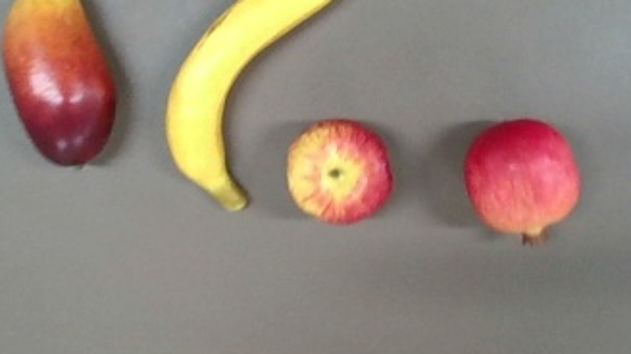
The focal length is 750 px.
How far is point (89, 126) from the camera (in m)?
0.497
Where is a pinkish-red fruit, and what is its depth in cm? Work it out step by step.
Position in the image: (522, 174)
Edges: (479, 134), (563, 219)
Size in pixels = sqrt((563 - 479)^2 + (219 - 134)^2) = 120 px
Actual size: about 7.9 cm
Depth = focal length * actual size / size in pixels = 750 * 7.9 / 120 = 49.4 cm
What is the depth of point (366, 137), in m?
0.488
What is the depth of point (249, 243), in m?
0.561
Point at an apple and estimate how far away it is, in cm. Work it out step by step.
Position in the image: (341, 183)
Edges: (339, 120), (339, 224)
Size in pixels = 224 - 120 = 104 px
Actual size: about 6.8 cm
Depth = focal length * actual size / size in pixels = 750 * 6.8 / 104 = 49.0 cm
